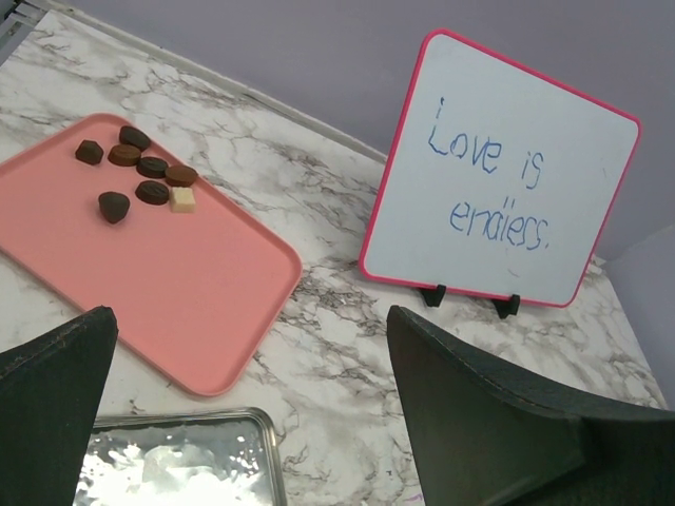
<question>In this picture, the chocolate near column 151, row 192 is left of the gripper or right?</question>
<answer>left</answer>
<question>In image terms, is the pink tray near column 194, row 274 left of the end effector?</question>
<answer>yes</answer>
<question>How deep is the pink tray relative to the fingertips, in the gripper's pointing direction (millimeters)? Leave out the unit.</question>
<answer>216</answer>
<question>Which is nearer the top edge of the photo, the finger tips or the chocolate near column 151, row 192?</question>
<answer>the chocolate near column 151, row 192</answer>
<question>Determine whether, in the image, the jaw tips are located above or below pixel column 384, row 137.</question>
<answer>below</answer>
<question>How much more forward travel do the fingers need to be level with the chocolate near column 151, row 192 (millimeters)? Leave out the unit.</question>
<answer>293</answer>
